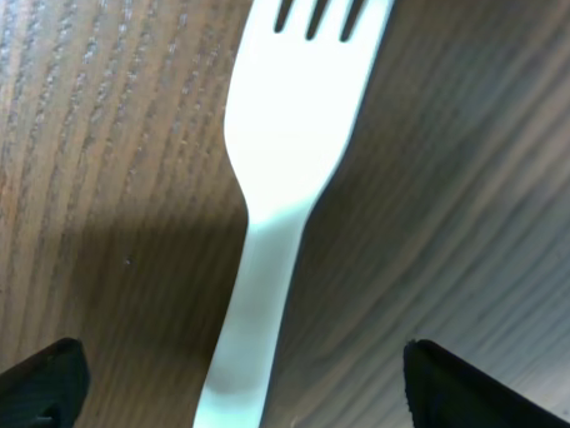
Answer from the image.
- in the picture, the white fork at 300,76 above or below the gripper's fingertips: above
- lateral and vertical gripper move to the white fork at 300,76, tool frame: 1.3 cm right, 6.2 cm up
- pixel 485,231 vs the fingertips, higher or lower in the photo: higher
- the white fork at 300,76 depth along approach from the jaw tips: 1.4 cm
